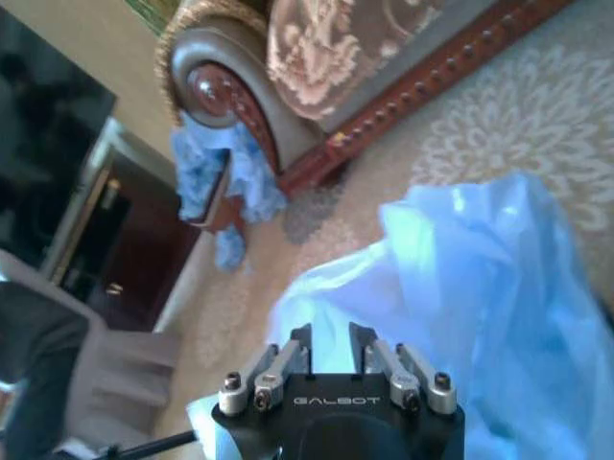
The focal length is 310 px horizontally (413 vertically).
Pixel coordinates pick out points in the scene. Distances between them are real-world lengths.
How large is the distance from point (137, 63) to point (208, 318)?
1.570 m

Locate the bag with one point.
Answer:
[479,278]

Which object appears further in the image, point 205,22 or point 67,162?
point 67,162

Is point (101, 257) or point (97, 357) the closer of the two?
point (97, 357)

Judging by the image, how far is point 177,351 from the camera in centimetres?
166.8

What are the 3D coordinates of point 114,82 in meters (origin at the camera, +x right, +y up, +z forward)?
(-1.304, 0.770, 2.071)

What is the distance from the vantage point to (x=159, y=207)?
2.079 m

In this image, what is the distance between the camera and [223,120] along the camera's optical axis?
3.107 feet

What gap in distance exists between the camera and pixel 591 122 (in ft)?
1.873

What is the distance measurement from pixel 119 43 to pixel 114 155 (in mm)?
624

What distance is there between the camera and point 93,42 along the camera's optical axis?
6.550 ft

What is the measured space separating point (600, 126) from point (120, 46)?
2.529 meters

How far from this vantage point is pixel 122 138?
202.3 centimetres

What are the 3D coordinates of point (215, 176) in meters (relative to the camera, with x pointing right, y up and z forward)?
(-0.457, 0.216, 1.515)

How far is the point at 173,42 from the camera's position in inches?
31.77

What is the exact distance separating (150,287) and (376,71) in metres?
1.920

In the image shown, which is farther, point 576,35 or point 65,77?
point 65,77

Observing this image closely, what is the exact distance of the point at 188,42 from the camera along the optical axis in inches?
31.46
